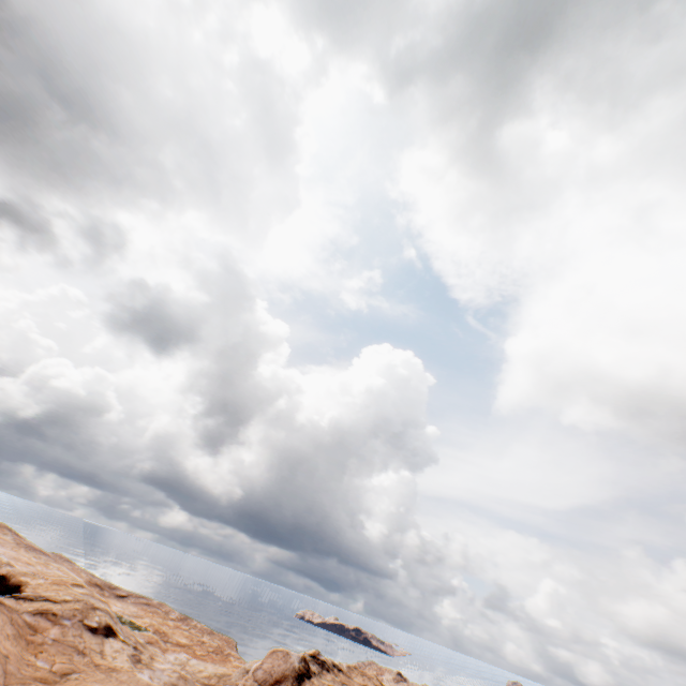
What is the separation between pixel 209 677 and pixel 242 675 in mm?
3420

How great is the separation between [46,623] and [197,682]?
61.8 feet

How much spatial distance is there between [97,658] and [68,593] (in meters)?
7.25

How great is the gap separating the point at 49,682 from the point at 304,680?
76.4 ft

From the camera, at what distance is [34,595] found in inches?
1080

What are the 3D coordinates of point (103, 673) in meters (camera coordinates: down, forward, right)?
(23.11, 23.97, -16.74)

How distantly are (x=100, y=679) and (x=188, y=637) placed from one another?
87.4 feet

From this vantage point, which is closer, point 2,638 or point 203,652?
point 2,638

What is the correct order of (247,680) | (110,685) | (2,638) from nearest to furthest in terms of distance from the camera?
1. (2,638)
2. (110,685)
3. (247,680)

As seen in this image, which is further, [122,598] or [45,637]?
[122,598]

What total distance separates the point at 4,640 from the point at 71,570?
28671 mm

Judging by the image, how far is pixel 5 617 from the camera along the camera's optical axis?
884 inches

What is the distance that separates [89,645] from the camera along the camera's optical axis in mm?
25734

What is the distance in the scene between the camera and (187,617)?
49500 mm

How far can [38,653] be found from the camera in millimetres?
22750

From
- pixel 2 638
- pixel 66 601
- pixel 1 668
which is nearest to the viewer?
pixel 1 668

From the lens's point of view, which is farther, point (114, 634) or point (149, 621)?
point (149, 621)

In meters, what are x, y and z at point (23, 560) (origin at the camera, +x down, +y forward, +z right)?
(23.97, 37.88, -35.33)

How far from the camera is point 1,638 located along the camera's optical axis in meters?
21.0

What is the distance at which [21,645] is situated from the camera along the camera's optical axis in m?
22.3

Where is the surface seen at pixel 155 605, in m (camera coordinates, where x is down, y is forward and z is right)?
(37.37, 48.91, -26.67)

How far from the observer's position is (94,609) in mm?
29125

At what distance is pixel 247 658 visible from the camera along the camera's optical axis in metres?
71.9
